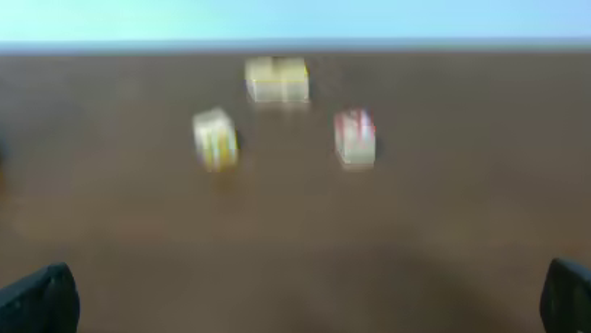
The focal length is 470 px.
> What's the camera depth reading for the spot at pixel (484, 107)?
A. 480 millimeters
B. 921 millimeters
A
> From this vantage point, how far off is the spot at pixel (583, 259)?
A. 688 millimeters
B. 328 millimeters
B
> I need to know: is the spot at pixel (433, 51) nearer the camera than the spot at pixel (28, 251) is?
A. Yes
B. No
B
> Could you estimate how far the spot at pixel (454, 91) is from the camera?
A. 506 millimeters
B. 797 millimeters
A
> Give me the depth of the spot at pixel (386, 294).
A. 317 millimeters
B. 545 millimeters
A
